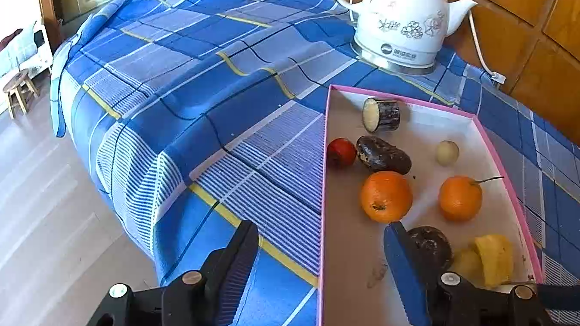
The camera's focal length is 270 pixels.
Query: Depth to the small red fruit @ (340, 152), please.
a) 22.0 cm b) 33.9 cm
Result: a
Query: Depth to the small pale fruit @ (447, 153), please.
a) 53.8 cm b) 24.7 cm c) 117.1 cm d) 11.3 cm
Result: b
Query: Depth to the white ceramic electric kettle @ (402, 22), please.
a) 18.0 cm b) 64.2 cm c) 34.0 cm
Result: c
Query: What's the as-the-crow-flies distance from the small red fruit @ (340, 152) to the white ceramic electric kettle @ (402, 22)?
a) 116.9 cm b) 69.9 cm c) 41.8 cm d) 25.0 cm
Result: d
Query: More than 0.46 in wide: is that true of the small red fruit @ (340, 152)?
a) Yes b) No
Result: a
